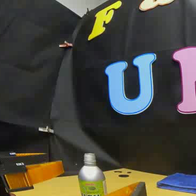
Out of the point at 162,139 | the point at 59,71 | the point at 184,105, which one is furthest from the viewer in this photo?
the point at 59,71

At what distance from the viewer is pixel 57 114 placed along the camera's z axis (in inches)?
54.30

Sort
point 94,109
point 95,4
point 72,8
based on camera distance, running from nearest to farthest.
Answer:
point 94,109
point 72,8
point 95,4

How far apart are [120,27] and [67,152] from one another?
1084 mm

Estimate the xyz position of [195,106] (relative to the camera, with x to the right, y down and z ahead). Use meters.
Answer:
(0.415, 0.037, 0.644)

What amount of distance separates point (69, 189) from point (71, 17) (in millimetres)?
1784

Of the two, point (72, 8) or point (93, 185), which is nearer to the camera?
point (93, 185)

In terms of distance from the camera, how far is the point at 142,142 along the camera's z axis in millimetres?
878

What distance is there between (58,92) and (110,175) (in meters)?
0.864

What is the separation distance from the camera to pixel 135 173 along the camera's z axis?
0.877 m

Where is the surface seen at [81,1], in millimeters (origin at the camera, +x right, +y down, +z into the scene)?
(-414, -1365, 1928)

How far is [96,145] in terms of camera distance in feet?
3.879

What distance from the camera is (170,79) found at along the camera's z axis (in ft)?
2.487

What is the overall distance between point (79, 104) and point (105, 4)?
3.540 feet

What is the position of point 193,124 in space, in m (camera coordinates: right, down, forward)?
(0.409, 0.134, 0.653)

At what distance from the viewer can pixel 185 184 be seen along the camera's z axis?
55.4 cm

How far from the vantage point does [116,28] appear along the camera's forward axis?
118.3 centimetres

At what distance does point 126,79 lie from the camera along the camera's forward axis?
0.988m

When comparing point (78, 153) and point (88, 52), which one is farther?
point (88, 52)

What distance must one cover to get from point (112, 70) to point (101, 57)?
19.7cm

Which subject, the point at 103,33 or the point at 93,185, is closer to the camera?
the point at 93,185

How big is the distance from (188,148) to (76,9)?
2034 millimetres

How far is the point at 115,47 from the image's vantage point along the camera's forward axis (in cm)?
112.2
